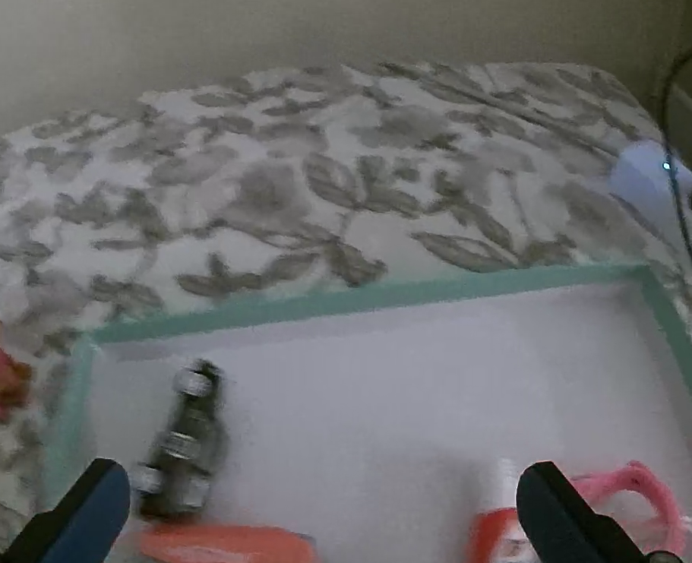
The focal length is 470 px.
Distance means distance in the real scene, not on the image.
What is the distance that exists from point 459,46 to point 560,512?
480mm

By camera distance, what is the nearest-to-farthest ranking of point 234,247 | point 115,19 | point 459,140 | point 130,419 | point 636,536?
point 636,536 → point 130,419 → point 234,247 → point 459,140 → point 115,19

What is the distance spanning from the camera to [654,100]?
0.450 metres

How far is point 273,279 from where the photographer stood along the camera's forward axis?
0.834ft

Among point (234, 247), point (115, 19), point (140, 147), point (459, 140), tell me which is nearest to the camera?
point (234, 247)

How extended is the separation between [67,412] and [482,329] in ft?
0.655

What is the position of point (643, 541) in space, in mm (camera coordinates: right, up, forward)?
(116, -94, 131)

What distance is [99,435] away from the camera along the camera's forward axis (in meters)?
0.195

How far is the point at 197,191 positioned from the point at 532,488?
0.277 m

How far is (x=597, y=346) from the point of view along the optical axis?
210mm

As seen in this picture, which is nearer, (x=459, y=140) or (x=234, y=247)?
(x=234, y=247)

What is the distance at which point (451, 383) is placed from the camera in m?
0.205

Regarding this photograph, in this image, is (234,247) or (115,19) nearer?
(234,247)

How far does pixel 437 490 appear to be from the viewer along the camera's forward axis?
0.571ft

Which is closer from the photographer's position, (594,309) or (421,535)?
(421,535)

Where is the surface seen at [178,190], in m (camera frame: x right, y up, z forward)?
(-0.116, 0.066, 0.309)

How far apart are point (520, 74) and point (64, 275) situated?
423 millimetres

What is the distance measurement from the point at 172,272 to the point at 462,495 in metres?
0.197

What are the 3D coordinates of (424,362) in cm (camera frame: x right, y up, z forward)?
(3.7, -3.7, 21.3)

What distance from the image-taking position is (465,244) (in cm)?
26.2

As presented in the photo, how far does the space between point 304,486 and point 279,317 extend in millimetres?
77

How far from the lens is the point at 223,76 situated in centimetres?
46.5

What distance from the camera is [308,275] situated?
10.00 inches
